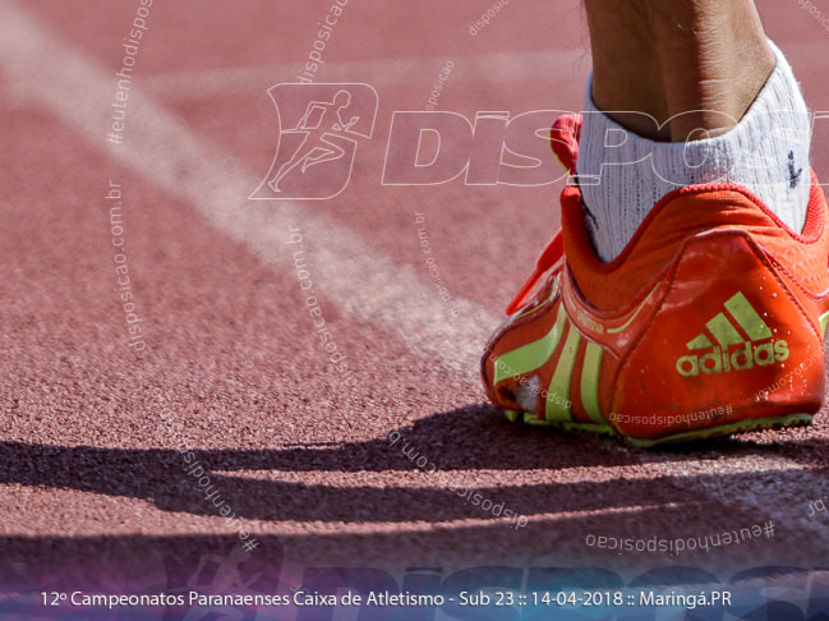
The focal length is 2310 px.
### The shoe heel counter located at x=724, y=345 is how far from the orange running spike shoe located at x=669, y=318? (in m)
0.024 m

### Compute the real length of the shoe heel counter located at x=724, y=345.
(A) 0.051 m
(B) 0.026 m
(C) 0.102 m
(C) 0.102 m

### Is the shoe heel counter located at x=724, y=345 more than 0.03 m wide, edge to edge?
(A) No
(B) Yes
(B) Yes

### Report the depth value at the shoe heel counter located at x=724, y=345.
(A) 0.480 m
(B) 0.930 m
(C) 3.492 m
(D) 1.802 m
(B) 0.930 m

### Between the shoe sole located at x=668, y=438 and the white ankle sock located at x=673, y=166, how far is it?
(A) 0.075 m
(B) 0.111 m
(B) 0.111 m

